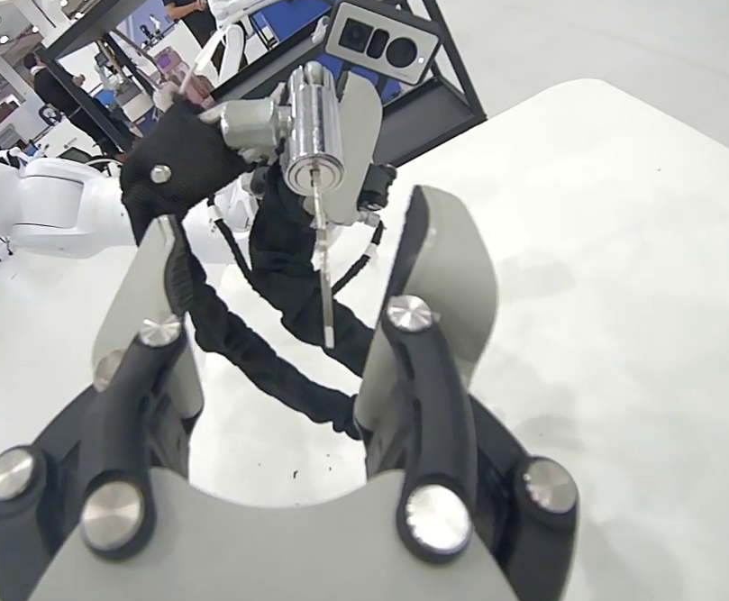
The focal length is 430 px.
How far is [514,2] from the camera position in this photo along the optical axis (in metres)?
2.376

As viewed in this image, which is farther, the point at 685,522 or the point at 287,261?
the point at 685,522

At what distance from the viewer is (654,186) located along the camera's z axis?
16.20 inches

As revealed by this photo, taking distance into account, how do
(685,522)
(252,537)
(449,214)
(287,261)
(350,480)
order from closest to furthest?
(252,537) < (449,214) < (287,261) < (685,522) < (350,480)

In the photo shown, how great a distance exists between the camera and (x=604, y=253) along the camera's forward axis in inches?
15.71

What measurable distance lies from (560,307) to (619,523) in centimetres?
16.0

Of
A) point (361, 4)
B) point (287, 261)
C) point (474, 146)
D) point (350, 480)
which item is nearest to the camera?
point (287, 261)

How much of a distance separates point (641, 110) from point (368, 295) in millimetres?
362

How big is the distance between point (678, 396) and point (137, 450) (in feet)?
1.124

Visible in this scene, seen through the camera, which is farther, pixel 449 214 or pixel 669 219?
pixel 669 219

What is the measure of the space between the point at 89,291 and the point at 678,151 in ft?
10.546

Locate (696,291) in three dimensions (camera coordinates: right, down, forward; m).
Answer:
(0.241, -0.007, 0.343)

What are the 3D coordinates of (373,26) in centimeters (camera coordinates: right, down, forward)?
(0.6, -16.2, 23.3)

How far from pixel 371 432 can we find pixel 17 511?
6.2 centimetres

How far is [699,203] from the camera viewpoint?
1.244 ft

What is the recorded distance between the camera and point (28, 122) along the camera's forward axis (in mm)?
4261

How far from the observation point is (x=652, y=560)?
0.271 metres

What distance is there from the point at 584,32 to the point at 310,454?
7.208 feet

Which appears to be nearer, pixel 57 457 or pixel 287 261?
pixel 57 457

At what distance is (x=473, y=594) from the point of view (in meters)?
0.060

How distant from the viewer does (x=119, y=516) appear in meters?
0.058

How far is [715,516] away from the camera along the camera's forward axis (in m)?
0.269

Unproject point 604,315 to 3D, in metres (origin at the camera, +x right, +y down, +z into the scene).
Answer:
(0.185, 0.010, 0.367)
